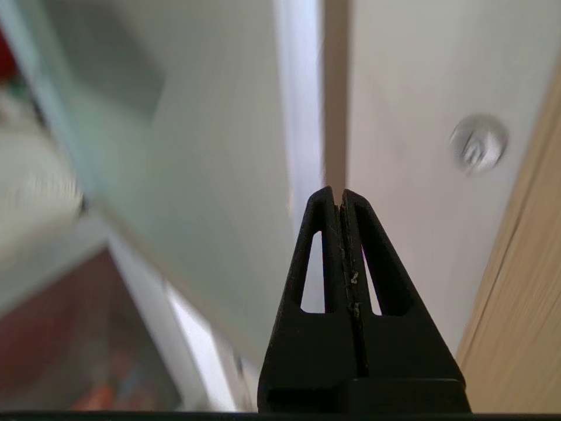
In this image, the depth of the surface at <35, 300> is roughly 26.8 inches.
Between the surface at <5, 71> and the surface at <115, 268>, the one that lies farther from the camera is the surface at <115, 268>.
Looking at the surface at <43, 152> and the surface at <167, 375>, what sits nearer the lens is the surface at <43, 152>.
